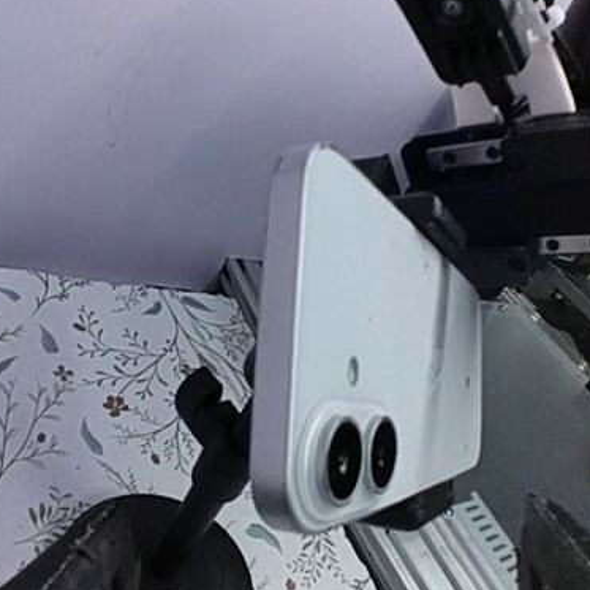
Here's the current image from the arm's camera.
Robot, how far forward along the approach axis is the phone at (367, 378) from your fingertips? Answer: around 0.8 inches
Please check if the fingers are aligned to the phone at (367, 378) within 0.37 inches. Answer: no
